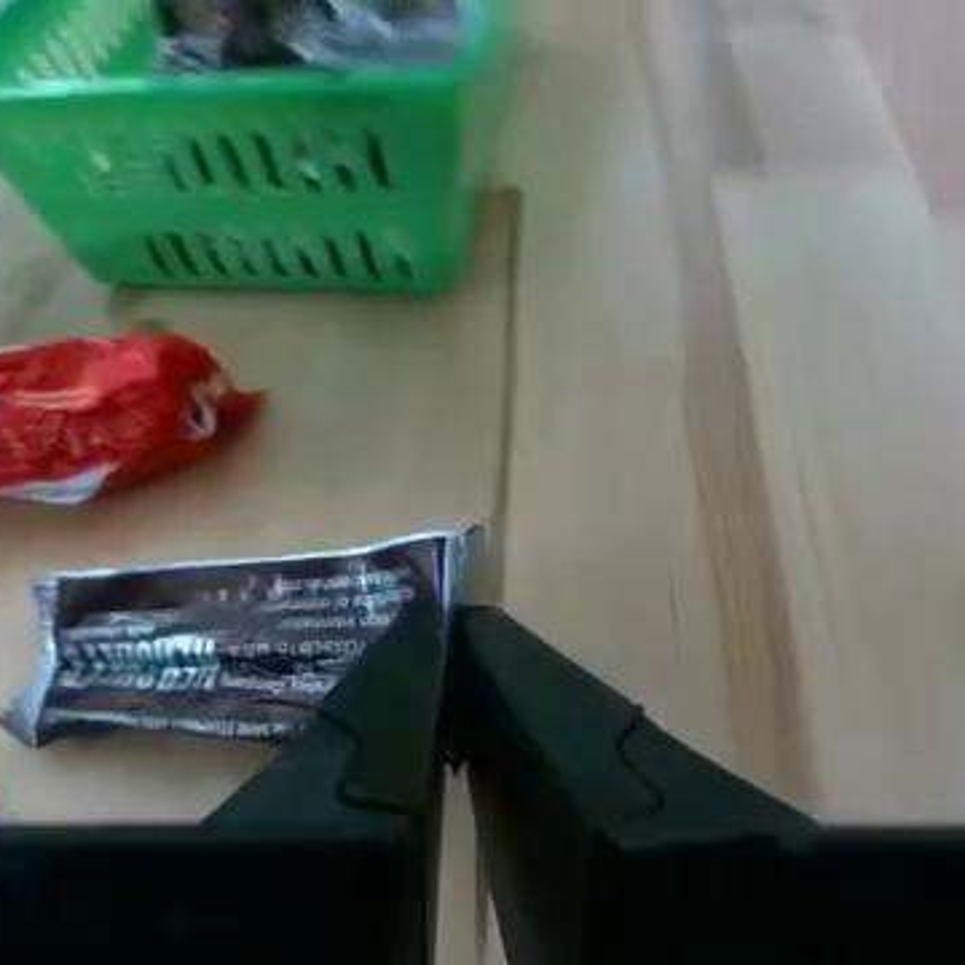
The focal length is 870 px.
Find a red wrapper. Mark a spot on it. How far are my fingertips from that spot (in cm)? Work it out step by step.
Where the fingertips would meet: pixel (455, 642), depth ~ 11.0 cm
Red wrapper: pixel (60, 419), depth ~ 16.1 cm
Ahead = object depth - fingertip depth = 16.1 - 11.0 = 5.1 cm
Right of the fingertips ~ -6.8 cm
Down from the fingertips ~ -3.2 cm
Total distance = sqrt(ahead**2 + right**2 + down**2) = sqrt(5.1**2 + (-6.8)**2 + (-3.2)**2) = 9.1 cm
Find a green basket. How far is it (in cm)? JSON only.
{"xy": [245, 178], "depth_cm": 16.8}
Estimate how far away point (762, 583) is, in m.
0.136
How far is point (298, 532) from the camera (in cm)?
15.6
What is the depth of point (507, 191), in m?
0.211
